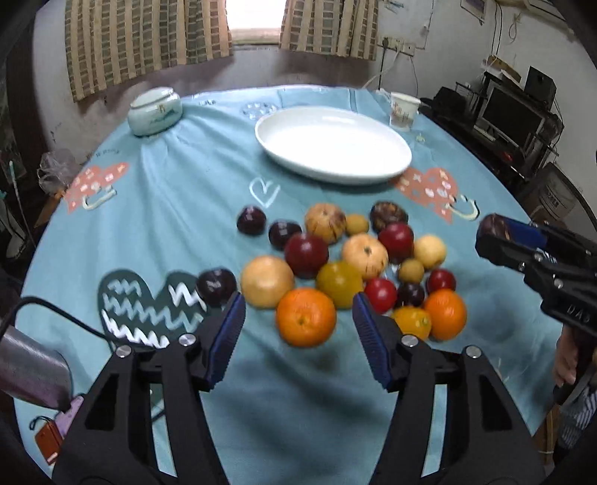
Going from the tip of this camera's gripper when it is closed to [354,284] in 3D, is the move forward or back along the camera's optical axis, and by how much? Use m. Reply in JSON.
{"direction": "forward", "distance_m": 0.046}

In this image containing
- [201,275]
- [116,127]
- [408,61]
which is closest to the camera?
[201,275]

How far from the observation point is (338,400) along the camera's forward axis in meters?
0.138

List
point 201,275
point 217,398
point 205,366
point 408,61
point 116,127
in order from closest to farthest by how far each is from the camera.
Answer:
point 205,366
point 217,398
point 201,275
point 116,127
point 408,61

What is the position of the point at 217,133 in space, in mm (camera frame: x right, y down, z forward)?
(-149, -191, 376)

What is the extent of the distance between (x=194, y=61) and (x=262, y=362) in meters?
1.071

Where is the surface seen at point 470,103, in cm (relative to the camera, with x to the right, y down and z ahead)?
(110.8, -85.5, 97.1)

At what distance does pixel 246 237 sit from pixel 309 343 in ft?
0.423

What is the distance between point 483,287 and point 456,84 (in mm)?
1526

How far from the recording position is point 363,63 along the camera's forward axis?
0.925 meters

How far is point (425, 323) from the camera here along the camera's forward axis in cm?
14.5

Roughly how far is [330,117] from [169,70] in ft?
3.060

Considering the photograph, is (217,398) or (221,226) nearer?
(217,398)

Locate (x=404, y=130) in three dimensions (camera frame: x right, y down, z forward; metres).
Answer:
(0.247, -0.245, 0.452)

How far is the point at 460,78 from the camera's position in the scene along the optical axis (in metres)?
0.945

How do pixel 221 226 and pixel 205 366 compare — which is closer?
pixel 205 366

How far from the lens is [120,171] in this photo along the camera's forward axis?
304 mm

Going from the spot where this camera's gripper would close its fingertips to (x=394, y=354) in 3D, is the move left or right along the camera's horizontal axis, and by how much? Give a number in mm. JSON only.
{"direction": "right", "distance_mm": 36}

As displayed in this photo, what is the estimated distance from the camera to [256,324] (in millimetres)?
176

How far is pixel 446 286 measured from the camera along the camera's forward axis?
0.596 ft

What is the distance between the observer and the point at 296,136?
37.7 cm

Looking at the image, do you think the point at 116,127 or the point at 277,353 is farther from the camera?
the point at 116,127

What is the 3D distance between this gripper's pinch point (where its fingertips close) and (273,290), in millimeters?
49

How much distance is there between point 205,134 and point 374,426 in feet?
1.592

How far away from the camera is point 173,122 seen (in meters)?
0.414

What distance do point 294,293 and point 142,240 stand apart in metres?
0.186

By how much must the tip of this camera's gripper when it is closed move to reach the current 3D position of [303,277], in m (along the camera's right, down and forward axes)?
(0.005, 0.001, 0.070)
